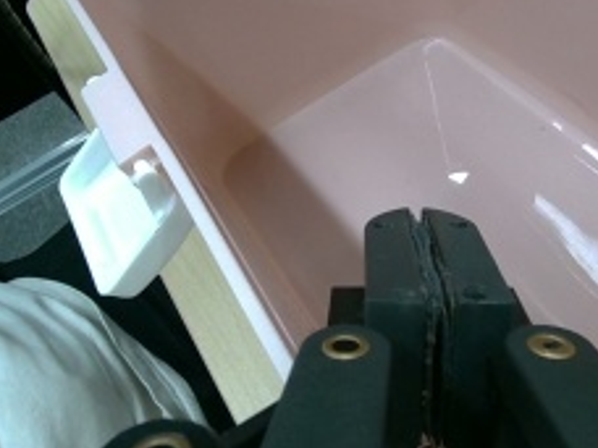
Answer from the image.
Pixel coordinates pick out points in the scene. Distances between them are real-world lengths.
1. So how far is the spot at pixel (541,271) from the spot at pixel (562,145)?
0.063 metres
2. Give the 3D distance separating the spot at pixel (323,153) and the spot at pixel (546,234).
0.112 metres
3. the spot at pixel (468,328) further from lens than the spot at pixel (504,247)
True or false?
false
4. Depth of the spot at pixel (541,271) from the viewer?
0.212 metres
